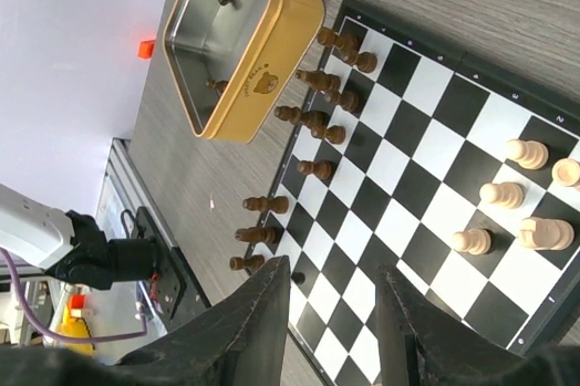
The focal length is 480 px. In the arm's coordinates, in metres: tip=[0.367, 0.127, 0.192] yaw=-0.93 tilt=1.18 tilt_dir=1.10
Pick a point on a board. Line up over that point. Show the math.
Board: at (370, 218)
Spot straight below the gripper: (552, 267)
Gap right in the picture ≈ -0.137 m
Gap up in the picture ≈ 0.036 m
Picture right, in the arm's axes = (cos(yaw), sin(yaw)) = (cos(-0.93), sin(-0.93)) = (0.598, -0.802)
Picture up, in the arm's axes = (-sin(yaw), cos(yaw)) = (0.802, 0.598)
Move = gap right × picture right + gap up × picture up = -0.137 × (0.598, -0.802) + 0.036 × (0.802, 0.598) = (-0.053, 0.131) m
New position = tip + move = (0.367, 0.127) + (-0.053, 0.131) = (0.314, 0.258) m
Distance to move = √((-0.053)² + 0.131²) = 0.141 m
Lined up already (within 0.02 m)? 0.141 ≥ 0.02, so no
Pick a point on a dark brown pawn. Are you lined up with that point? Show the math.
Dark brown pawn: at (256, 204)
Spot straight below the gripper: (552, 267)
Gap right in the picture ≈ -0.249 m
Gap up in the picture ≈ 0.055 m
Picture right, in the arm's axes = (cos(yaw), sin(yaw)) = (cos(-0.93), sin(-0.93)) = (0.598, -0.802)
Picture up, in the arm's axes = (-sin(yaw), cos(yaw)) = (0.802, 0.598)
Move = gap right × picture right + gap up × picture up = -0.249 × (0.598, -0.802) + 0.055 × (0.802, 0.598) = (-0.105, 0.233) m
New position = tip + move = (0.367, 0.127) + (-0.105, 0.233) = (0.262, 0.360) m
Distance to move = √((-0.105)² + 0.233²) = 0.256 m
Lined up (within 0.02 m)? 0.256 ≥ 0.02, so no
